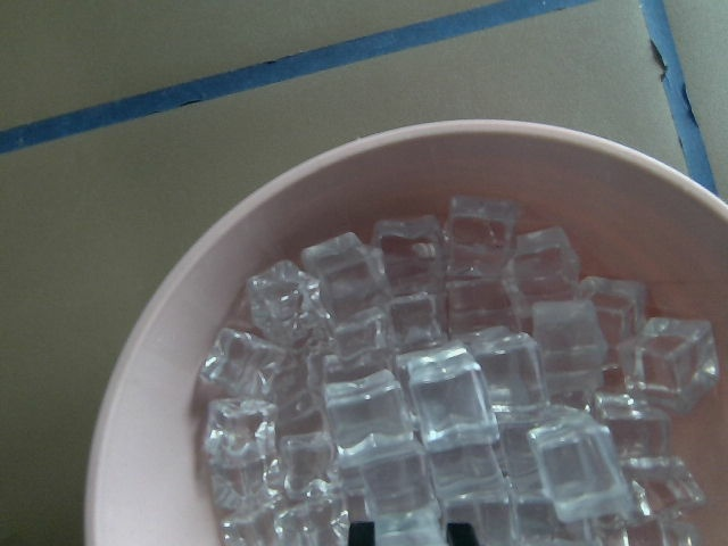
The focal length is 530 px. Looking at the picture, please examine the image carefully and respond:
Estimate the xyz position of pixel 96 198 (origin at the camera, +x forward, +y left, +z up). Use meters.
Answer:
(0.234, 0.120, 0.032)

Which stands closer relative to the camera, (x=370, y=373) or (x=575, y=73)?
(x=370, y=373)

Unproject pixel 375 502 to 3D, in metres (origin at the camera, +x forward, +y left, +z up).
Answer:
(0.173, -0.003, -0.076)

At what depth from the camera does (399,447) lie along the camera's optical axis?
0.571 ft

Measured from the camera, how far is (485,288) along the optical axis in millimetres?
185

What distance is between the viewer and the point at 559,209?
0.564 feet

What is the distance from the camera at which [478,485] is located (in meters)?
0.170

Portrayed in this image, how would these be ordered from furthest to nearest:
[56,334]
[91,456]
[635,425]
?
1. [56,334]
2. [635,425]
3. [91,456]

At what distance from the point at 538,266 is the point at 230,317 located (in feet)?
0.349

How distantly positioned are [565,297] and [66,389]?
0.211 m

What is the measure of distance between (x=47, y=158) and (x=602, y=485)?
10.06 inches

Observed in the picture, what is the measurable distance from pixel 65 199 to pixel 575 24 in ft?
0.791

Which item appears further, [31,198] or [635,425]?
[31,198]

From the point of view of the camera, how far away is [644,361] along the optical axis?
0.173 meters

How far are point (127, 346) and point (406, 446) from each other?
0.303ft

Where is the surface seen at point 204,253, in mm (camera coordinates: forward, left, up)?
(135, 41, 5)

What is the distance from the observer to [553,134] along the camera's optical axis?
0.134 meters

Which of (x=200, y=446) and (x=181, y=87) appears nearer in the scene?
(x=200, y=446)

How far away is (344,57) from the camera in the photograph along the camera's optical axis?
236 mm

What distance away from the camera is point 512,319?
18.3 cm

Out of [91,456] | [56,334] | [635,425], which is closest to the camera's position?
[91,456]

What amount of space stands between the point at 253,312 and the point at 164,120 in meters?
0.115

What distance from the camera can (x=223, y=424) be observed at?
0.178 m
